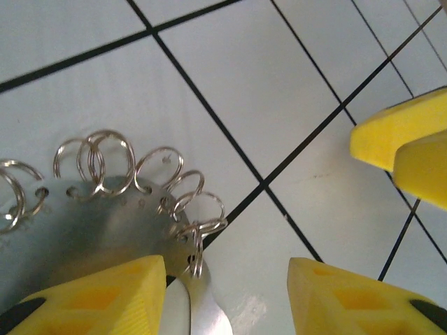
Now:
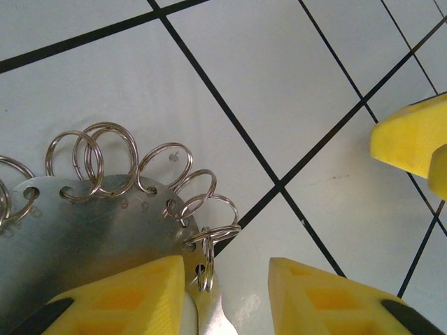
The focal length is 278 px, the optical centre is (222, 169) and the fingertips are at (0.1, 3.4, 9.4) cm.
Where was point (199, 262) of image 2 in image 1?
[190, 253]
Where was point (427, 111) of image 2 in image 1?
[401, 113]
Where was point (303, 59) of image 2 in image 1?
[285, 67]
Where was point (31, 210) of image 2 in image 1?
[42, 208]
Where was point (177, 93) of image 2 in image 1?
[168, 101]
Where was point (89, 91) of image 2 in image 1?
[90, 102]
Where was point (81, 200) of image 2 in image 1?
[85, 198]
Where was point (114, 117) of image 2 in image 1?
[112, 124]
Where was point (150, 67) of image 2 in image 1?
[144, 79]
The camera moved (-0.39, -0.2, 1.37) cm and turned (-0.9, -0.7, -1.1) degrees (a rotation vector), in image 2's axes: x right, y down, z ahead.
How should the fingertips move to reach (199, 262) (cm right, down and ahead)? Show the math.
In image 1: (190, 253)
Lens distortion: small
With the camera's turn undone = (190, 253) rotated by (0.9, 0.7, 1.1) degrees = (192, 248)
Disparity in y = 248 - 262 = -14 px
Pixels from centre = 248 - 169 = 79 px
Depth = (focal length × move down - pixels from centre × move ahead) / disparity = (278 × (-0.2) - 79 × 1.37) / (-14) = (-55.6 - 108.23) / (-14) = -163.83 / (-14) = 11.7 cm
Right of the camera = (x - centre x) × depth / focal length = (199 - 222) × 11.7 / 278 = -1.0 cm
Down from the camera = (y - centre y) × depth / focal length = (262 - 169) × 11.7 / 278 = 3.9 cm
From the fingertips = (right, down, depth) - fingertips = (-1.0, 3.9, 11.7) - (0.1, 3.4, 9.4) = (-1.1, 0.5, 2.3) cm
Between the fingers? no
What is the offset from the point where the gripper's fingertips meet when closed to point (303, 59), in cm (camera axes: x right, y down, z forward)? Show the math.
In image 1: (285, 67)
Lens distortion: small
With the camera's turn undone = (285, 67) rotated by (0.9, 0.7, 1.1) degrees = (291, 63)
Disparity in x = 291 - 303 = -12 px
Pixels from centre = 291 - 222 = 69 px
Depth = (focal length × move right - pixels from centre × move ahead) / disparity = (278 × (-0.39) - 69 × 1.37) / (-12) = (-108.42 - 94.53) / (-12) = -202.95 / (-12) = 16.9 cm
Right of the camera = (x - centre x) × depth / focal length = (303 - 222) × 16.9 / 278 = 4.9 cm
Down from the camera = (y - centre y) × depth / focal length = (59 - 169) × 16.9 / 278 = -6.7 cm
From the fingertips = (right, down, depth) - fingertips = (4.9, -6.7, 16.9) - (0.1, 3.4, 9.4) = (4.8, -10.1, 7.5) cm
Between the fingers? no
